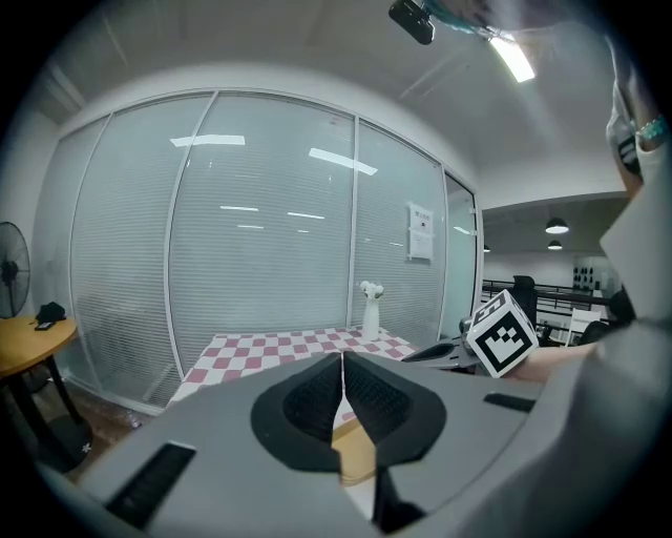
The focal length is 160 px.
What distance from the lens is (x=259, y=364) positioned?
0.526 meters

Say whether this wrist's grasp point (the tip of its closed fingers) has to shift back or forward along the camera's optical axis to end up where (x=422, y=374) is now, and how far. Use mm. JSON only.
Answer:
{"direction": "back", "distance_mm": 43}

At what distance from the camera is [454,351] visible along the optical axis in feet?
0.583

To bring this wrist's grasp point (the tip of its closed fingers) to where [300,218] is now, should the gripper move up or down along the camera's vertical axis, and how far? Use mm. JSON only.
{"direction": "up", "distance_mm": 357}

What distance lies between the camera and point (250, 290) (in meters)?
0.800

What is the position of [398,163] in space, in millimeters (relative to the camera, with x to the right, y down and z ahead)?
(524, -910, 1156)

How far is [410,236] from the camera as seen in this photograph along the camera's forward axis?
47.47 inches

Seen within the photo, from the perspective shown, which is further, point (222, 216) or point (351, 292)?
point (351, 292)

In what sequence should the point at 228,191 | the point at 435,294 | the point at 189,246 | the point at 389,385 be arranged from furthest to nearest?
the point at 435,294
the point at 228,191
the point at 189,246
the point at 389,385

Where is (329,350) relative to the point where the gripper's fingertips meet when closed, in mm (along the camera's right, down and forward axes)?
(-44, 323, 581)

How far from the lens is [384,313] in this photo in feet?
3.738

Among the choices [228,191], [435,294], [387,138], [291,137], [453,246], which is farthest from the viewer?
[453,246]

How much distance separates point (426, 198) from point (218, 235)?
1.647m

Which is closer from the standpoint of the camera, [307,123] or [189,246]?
[189,246]

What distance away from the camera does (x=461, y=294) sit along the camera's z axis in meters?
1.653

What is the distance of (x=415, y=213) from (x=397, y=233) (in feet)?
0.944

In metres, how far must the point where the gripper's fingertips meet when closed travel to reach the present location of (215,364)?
0.661

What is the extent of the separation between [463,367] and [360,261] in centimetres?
91.8

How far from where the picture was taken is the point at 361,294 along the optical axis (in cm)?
105.0

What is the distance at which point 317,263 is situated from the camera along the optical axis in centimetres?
93.8

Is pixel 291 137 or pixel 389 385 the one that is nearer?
pixel 389 385

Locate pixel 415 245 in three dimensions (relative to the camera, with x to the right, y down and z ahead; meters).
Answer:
(0.650, -0.203, 1.232)

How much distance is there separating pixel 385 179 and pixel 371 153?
0.230m

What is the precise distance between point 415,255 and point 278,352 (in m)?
1.190

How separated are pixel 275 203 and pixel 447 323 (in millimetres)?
2057

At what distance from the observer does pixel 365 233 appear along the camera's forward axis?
1.053m

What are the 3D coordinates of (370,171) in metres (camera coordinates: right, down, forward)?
(0.245, -0.725, 1.051)
